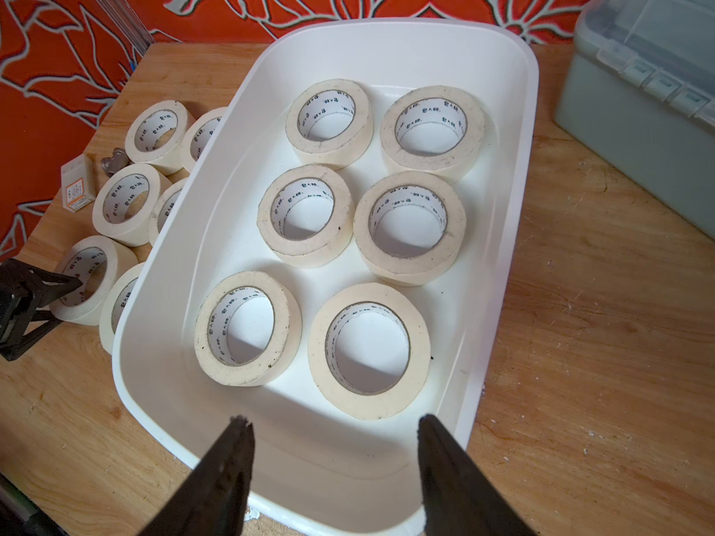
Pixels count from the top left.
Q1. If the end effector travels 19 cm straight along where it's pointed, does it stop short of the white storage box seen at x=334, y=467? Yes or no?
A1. No.

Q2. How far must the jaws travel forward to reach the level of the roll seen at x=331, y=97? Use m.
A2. 0.404 m more.

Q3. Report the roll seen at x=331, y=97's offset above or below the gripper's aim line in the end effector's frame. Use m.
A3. It's 0.091 m up in the gripper's frame.

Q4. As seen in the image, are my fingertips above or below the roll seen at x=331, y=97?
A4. The fingertips appear below the roll seen at x=331, y=97 in the image.

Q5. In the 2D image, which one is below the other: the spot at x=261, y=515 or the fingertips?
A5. The spot at x=261, y=515 appears below the fingertips in the 2D image.

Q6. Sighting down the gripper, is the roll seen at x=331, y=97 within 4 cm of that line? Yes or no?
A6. No.

